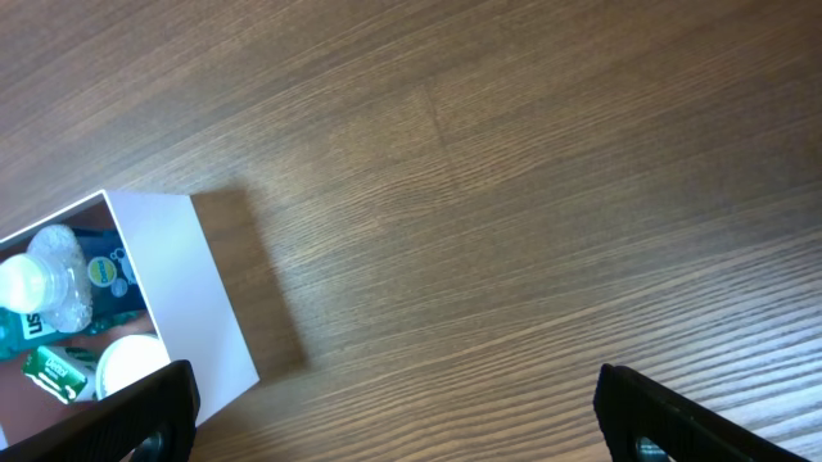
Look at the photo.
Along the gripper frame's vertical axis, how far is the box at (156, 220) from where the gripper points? 6 centimetres down.
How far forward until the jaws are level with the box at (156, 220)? 24 centimetres.
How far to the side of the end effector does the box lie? 21 centimetres left.
